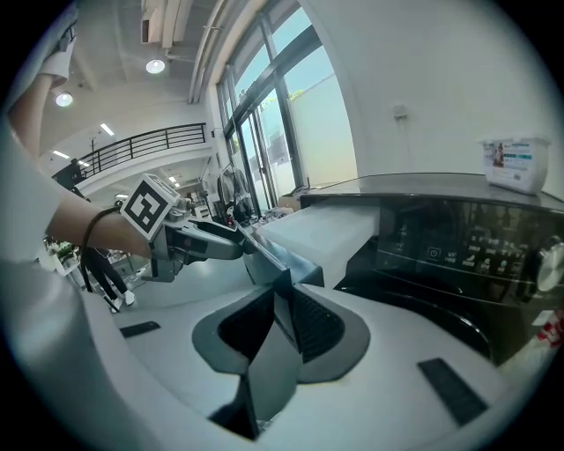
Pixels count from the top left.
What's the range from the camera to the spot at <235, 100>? 2608 mm
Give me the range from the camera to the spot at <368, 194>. 190 mm
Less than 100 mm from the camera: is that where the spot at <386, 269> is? No
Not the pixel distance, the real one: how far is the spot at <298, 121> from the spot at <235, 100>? 2439 mm
